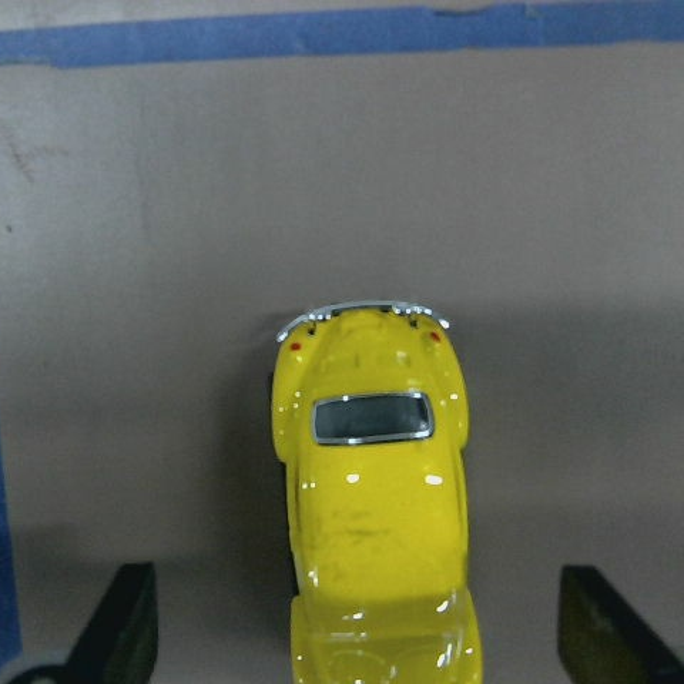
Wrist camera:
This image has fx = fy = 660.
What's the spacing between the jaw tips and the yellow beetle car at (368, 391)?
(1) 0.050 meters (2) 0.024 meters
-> 1
